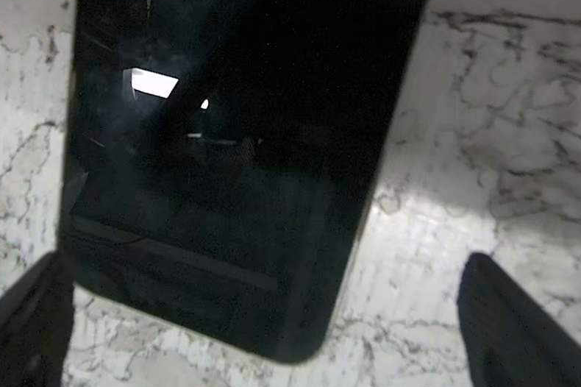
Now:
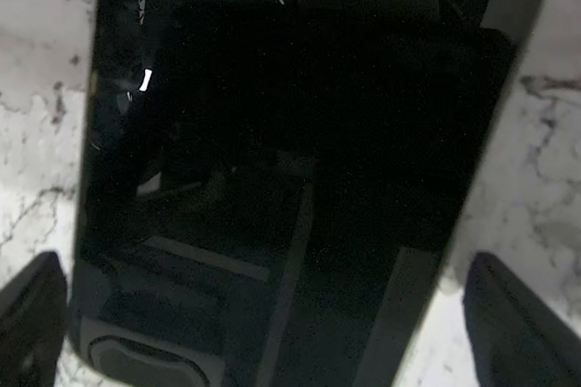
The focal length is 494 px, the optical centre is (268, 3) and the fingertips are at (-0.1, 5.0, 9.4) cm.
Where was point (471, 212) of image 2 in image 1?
[406, 137]
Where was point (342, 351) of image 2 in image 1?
[298, 270]
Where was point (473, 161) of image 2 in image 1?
[403, 87]
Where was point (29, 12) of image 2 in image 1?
out of view
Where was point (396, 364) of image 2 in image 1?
[342, 275]
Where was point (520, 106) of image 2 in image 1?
[444, 39]
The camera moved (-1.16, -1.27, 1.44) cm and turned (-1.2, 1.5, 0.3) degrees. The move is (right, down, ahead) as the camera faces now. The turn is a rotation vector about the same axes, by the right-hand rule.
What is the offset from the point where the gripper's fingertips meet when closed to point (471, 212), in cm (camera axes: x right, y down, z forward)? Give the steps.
Match in image 1: (406, 137)
Lens distortion: small
Corrected for the turn = (406, 137) rotated by (1.2, -1.5, -0.3) degrees = (392, 124)
Disparity in y = 124 − 212 = -88 px
Pixels from centre = 124 − 3 = 121 px
Depth = (focal length × move down − pixels from centre × move ahead) / disparity = (494 × (-1.27) − 121 × 1.44) / (-88) = (-627.38 − 174.24) / (-88) = -801.62 / (-88) = 9.1 cm
Right of the camera ≈ 3.8 cm
Down from the camera ≈ 3.6 cm
From the fingertips = (right, down, depth) − fingertips = (3.8, 3.6, 9.1) − (-0.1, 5.0, 9.4) = (3.9, -1.4, -0.3) cm
Between the fingers? maybe
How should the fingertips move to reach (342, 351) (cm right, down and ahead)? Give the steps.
Match in image 1: (298, 270)
Lens distortion: small
Corrected for the turn = (298, 270) rotated by (1.2, -1.5, -0.3) degrees = (286, 256)
Disparity in y = 256 − 351 = -95 px
Pixels from centre = 256 − 3 = 253 px
Depth = (focal length × move down − pixels from centre × move ahead) / disparity = (494 × (-1.27) − 253 × 1.44) / (-95) = (-627.38 − 364.32) / (-95) = -991.7 / (-95) = 10.4 cm
Right of the camera ≈ 1.6 cm
Down from the camera ≈ 6.9 cm
From the fingertips = (right, down, depth) − fingertips = (1.6, 6.9, 10.4) − (-0.1, 5.0, 9.4) = (1.7, 1.9, 1.0) cm
Between the fingers? no
